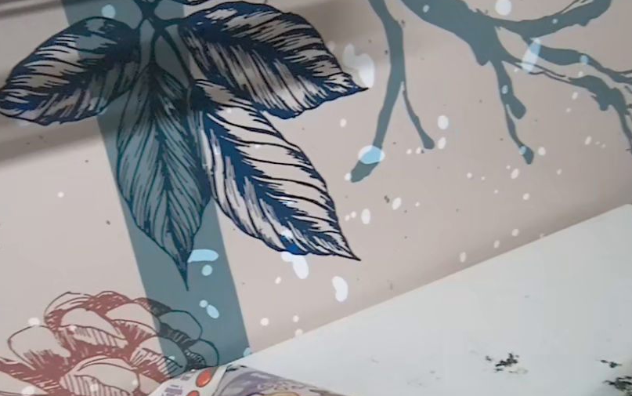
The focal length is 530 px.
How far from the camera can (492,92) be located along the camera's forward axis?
61.3 cm

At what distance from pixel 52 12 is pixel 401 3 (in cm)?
30.6

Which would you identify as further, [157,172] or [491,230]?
[491,230]

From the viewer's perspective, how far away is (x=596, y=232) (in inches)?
26.81

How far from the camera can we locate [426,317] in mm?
549

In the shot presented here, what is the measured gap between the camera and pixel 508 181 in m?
0.66

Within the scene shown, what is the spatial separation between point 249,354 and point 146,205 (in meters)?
0.19

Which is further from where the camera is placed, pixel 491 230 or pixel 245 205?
pixel 491 230

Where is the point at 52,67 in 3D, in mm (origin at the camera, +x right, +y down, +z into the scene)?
(-202, -91, 395)

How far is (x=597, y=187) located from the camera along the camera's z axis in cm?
72.9

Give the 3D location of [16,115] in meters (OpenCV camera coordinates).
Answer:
(-0.230, -0.058, 0.388)

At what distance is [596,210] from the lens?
2.429ft

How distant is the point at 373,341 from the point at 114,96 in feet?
1.04

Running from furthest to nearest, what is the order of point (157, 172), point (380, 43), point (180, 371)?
point (380, 43) → point (180, 371) → point (157, 172)

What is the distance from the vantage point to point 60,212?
0.42 m

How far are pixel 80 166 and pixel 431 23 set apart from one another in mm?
351

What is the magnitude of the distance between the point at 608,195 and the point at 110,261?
622 mm

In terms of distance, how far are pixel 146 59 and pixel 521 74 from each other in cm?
39.9

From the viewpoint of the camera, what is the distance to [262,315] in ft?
1.75

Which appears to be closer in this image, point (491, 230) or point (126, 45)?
point (126, 45)

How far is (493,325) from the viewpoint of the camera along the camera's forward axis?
0.53m

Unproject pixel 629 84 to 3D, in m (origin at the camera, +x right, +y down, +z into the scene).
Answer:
(0.354, -0.113, 0.702)

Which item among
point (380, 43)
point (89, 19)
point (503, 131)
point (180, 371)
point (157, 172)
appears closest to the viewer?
point (89, 19)
